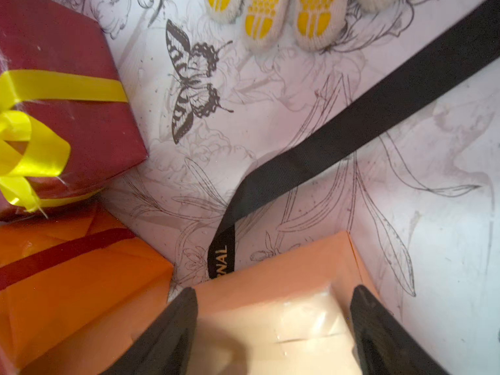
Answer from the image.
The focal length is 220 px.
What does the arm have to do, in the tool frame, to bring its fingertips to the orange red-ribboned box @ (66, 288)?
15.2 cm left, 5.4 cm down, 4.5 cm forward
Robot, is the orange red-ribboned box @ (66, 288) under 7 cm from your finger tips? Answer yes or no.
no
